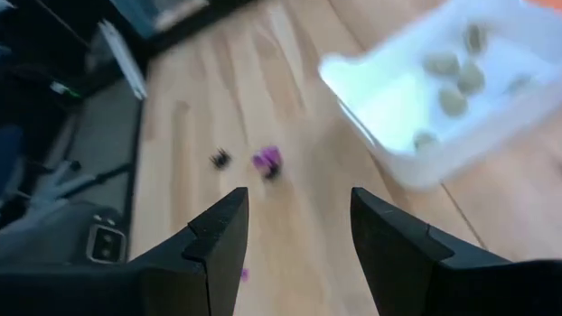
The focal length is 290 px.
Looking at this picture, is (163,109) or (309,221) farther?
(163,109)

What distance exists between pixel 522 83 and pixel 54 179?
2551mm

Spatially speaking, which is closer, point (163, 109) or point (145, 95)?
point (163, 109)

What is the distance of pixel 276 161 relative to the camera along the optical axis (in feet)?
1.14

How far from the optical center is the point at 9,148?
4.922 ft

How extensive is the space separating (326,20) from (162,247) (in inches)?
18.08

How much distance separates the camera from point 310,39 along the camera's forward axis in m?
0.44

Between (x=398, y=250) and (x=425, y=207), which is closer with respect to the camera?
(x=398, y=250)

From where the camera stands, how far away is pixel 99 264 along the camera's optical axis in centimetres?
32.7

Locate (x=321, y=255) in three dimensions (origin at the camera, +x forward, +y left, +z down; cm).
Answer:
(27.2, -3.7, 9.0)

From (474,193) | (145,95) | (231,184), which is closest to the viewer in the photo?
(474,193)

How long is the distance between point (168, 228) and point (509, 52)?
16.53 inches

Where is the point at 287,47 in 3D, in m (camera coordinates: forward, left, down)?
(0.453, -0.010, -0.171)

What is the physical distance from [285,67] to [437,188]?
268 millimetres

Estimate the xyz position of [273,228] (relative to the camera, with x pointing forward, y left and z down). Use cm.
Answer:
(30.6, 0.8, 7.3)

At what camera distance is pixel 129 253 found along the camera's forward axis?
0.37 m

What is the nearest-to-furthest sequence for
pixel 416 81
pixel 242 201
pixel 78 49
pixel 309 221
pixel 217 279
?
pixel 217 279 < pixel 242 201 < pixel 309 221 < pixel 416 81 < pixel 78 49

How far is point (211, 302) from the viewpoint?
63 mm

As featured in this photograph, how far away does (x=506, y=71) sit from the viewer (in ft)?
0.93

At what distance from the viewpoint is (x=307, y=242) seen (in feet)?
0.93

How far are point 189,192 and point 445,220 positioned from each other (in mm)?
289

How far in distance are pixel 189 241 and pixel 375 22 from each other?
0.42 m

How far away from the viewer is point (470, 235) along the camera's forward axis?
23.3 centimetres
